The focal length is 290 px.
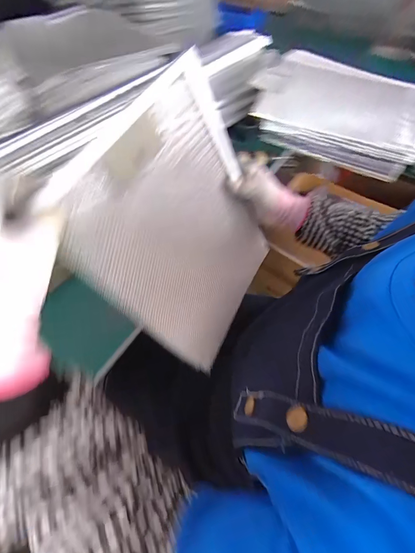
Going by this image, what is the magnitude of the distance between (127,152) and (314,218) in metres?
0.302

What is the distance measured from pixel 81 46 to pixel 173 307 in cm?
68.5

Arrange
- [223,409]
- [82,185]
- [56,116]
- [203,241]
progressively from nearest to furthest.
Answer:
[82,185]
[203,241]
[223,409]
[56,116]

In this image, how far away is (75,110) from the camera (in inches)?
22.75

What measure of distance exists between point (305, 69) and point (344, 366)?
703 millimetres

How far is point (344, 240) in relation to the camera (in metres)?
0.478

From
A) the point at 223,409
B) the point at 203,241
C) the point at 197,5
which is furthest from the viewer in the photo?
the point at 197,5

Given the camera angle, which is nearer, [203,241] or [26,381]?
[26,381]

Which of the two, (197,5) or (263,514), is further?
(197,5)

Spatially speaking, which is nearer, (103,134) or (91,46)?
(103,134)

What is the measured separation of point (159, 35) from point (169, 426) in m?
0.890

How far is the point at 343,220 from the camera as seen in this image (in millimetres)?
460

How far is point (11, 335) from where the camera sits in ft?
0.601

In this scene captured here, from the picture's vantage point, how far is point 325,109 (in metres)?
0.660

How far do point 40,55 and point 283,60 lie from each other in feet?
1.850

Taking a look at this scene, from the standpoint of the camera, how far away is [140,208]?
31.9 cm

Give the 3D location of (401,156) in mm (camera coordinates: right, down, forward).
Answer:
(410, -254, 614)

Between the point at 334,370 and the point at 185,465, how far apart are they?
336 millimetres

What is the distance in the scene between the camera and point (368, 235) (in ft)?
1.497

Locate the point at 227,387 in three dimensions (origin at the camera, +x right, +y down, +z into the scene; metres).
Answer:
(0.033, 0.187, 0.488)

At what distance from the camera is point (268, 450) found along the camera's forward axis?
22.3 cm

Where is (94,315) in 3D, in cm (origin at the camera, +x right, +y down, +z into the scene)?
(-17.5, 6.0, 44.9)

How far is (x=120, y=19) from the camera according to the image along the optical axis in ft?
2.266
